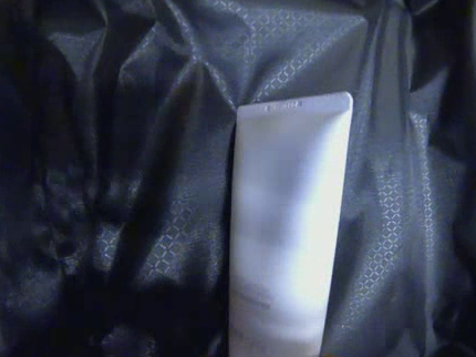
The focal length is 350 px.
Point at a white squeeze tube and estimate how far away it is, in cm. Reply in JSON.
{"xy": [291, 133], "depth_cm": 11.5}
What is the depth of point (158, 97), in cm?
12.9
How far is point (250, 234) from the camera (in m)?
0.123
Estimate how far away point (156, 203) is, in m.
0.132
